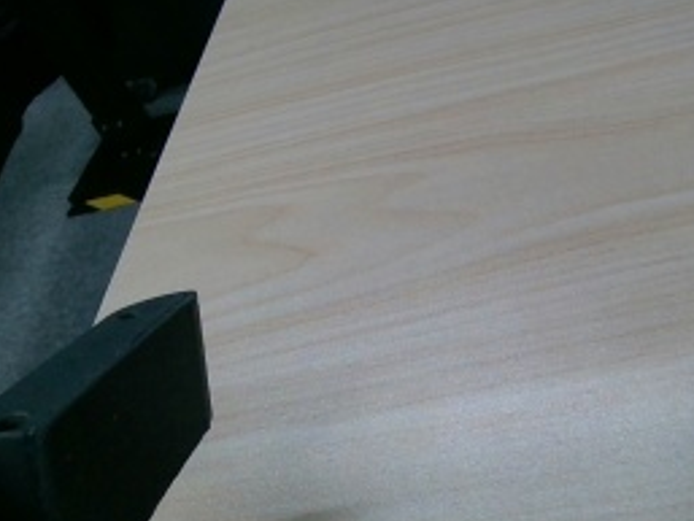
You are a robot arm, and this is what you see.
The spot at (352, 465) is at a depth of 0.15m.
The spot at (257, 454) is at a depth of 0.16m.
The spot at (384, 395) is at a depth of 0.16m.
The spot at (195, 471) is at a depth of 0.16m.
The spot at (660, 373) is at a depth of 0.13m.
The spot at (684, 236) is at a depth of 0.15m.
